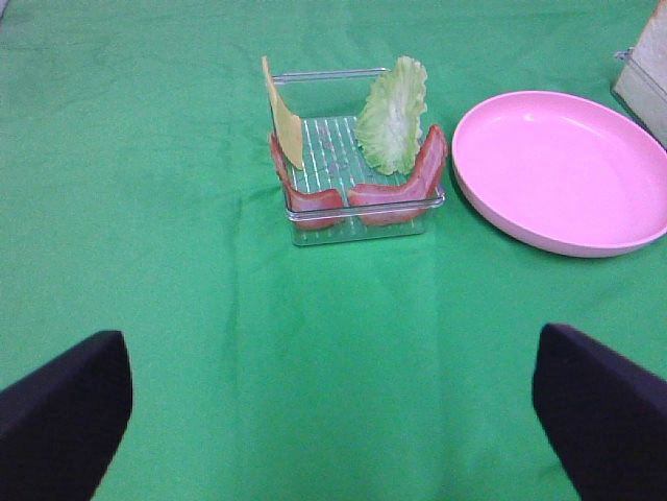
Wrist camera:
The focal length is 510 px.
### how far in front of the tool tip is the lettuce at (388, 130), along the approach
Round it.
about 0.39 m

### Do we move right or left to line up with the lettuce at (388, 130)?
right

